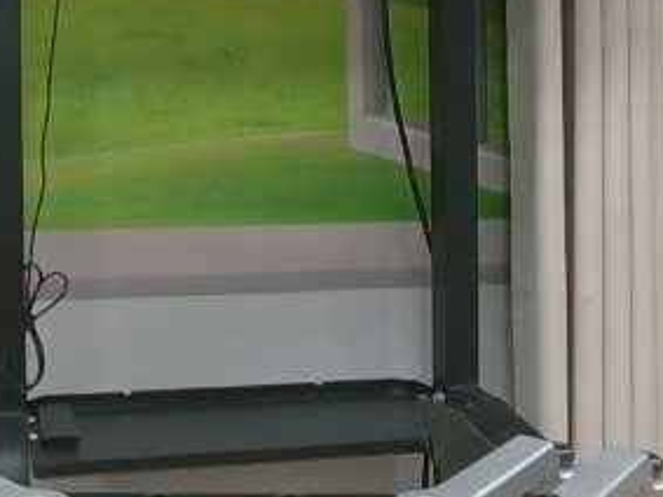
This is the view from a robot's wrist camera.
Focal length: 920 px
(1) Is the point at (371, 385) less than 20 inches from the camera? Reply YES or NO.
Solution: NO
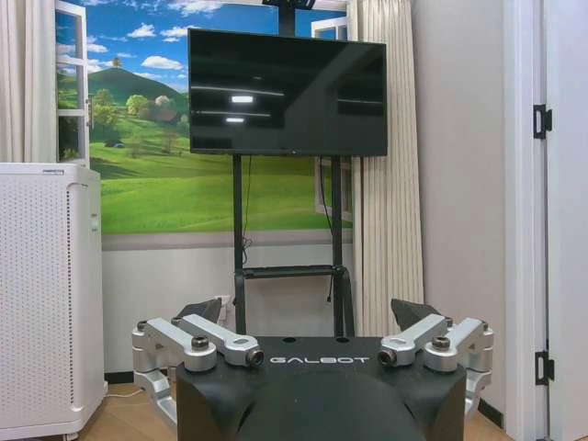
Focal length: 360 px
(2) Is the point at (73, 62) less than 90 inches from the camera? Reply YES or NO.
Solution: YES
